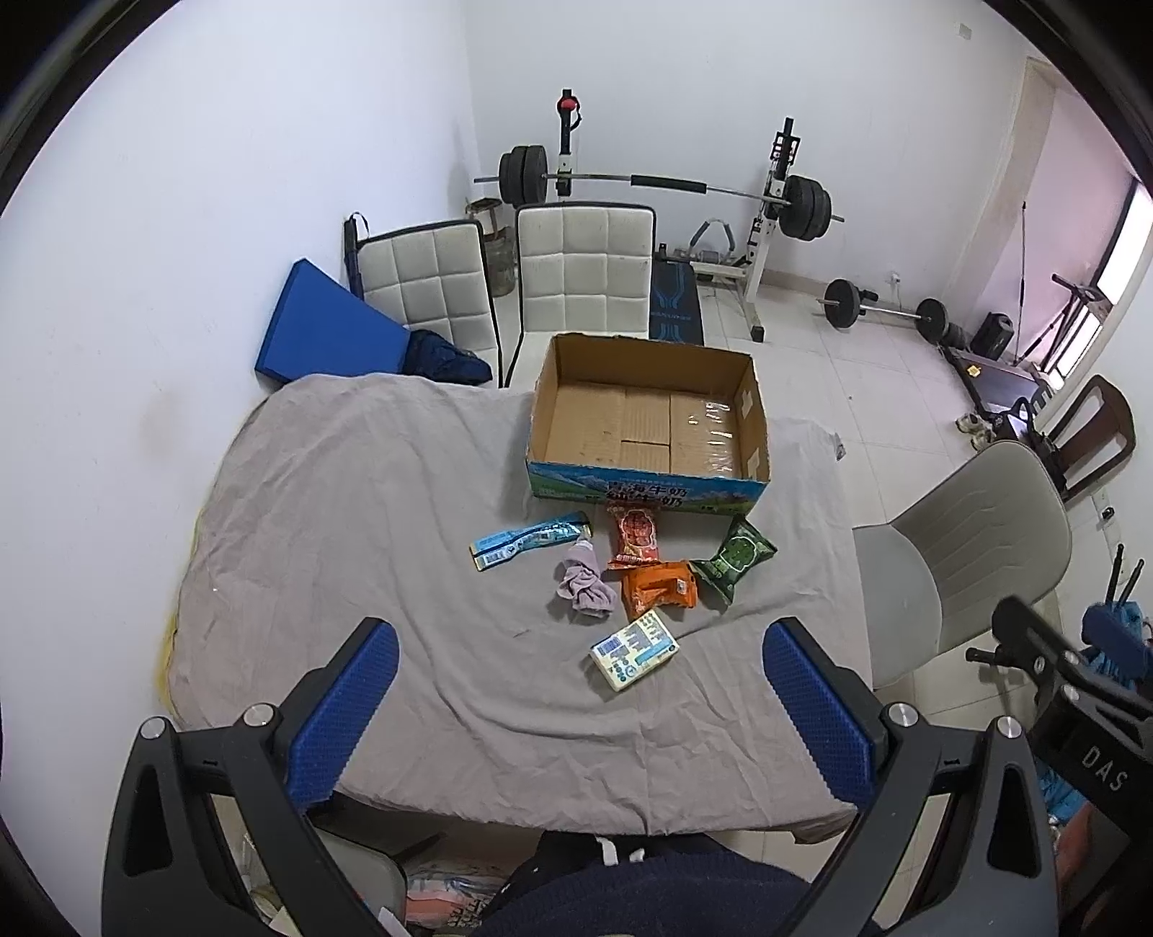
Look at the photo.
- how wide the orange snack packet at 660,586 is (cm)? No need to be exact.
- 6 centimeters
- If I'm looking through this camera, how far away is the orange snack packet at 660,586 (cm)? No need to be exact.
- 60 centimeters
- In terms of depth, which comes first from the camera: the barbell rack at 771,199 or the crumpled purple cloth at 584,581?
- the crumpled purple cloth
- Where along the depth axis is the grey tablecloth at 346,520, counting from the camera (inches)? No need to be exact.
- 26 inches
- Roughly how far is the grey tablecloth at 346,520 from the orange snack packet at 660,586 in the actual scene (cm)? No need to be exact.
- 50 centimeters
